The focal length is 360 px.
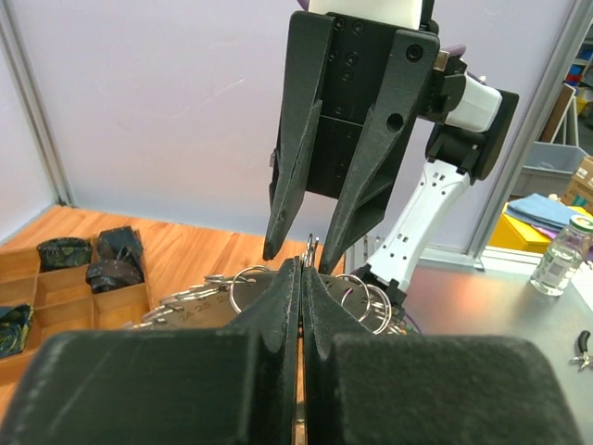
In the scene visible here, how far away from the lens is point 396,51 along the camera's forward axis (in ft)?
0.550

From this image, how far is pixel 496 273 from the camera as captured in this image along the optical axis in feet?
2.627

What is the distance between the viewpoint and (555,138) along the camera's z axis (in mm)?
2665

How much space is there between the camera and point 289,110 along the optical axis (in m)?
0.179

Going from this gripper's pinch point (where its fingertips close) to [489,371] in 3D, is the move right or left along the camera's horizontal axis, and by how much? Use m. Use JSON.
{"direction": "right", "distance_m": 0.018}

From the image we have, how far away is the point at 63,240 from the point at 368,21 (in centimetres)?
69.8

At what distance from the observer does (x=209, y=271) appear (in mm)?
732

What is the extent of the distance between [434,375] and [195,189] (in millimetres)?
875

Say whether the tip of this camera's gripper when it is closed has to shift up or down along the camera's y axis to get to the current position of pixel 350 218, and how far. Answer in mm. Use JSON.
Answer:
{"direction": "up", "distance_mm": 22}

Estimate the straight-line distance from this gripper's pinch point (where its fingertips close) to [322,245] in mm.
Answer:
755

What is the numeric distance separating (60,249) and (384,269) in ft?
1.823

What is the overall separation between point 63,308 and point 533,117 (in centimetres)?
88.5

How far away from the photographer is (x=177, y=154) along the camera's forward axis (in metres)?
0.817

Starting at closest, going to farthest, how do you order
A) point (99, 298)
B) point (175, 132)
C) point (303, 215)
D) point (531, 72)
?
point (99, 298)
point (531, 72)
point (175, 132)
point (303, 215)

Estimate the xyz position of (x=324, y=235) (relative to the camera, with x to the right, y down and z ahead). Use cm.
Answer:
(5.6, 2.5, 89.8)

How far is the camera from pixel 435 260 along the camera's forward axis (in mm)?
822

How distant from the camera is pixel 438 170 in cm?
52.2

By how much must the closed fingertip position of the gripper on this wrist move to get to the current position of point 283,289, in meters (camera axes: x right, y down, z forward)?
(-0.005, 0.001, -0.040)

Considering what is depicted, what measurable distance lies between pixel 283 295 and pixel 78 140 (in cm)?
91.6

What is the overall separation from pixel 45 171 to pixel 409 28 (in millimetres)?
959

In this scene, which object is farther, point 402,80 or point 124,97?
point 124,97

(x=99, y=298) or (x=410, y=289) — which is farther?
(x=410, y=289)

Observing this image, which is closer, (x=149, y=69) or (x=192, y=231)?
(x=149, y=69)

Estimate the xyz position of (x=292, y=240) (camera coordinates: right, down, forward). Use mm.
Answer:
(-23, 34, 842)

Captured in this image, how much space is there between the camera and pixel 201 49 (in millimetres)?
690

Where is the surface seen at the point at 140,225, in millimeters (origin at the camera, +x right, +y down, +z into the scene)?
(-375, 0, 836)

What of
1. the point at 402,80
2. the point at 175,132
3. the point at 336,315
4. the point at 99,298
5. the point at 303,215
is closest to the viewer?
the point at 336,315
